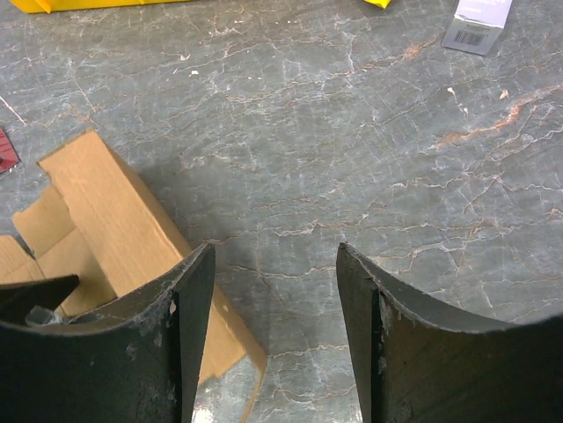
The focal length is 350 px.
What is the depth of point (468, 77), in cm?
33.1
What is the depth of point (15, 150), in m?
0.392
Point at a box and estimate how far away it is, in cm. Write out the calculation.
Position in the image: (479, 19)
Opposite edges: (454, 15), (501, 31)
Size in the image = √((501 - 454)² + (31 - 15)²) = 50 px
Physical size ≈ 4.3 cm
Distance from the camera = focal length · physical size / size in the image = 350 · 4.3 / 50 = 30.1 cm
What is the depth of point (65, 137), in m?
0.386
